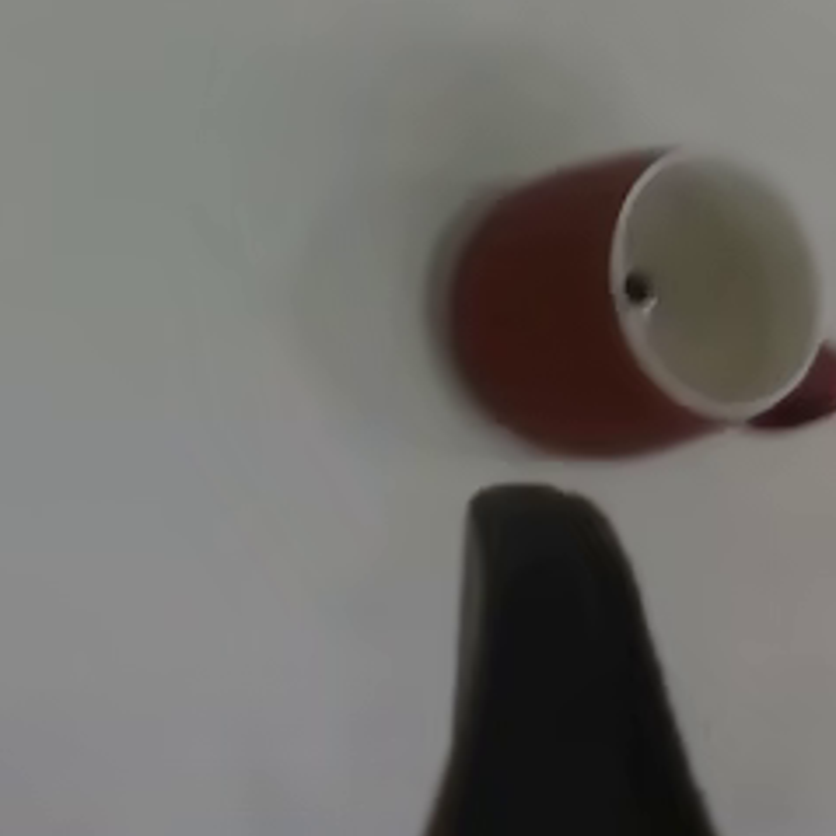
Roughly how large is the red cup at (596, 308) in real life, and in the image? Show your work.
Actual size ≈ 11.2 cm
Endpoints: (445, 333), (815, 273)
Size in pixels = sqrt((815 - 445)^2 + (333 - 273)^2) = 375 px
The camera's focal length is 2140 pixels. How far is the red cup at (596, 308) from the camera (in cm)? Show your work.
Distance = focal length * actual size / size in pixels = 2140 * 11.2 / 375 = 63.9 cm
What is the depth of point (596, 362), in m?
0.613
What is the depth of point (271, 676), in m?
0.627
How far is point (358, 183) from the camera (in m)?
0.679
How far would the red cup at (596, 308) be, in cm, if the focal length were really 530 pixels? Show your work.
Distance = focal length * actual size / size in pixels = 530 * 11.2 / 375 = 15.8 cm
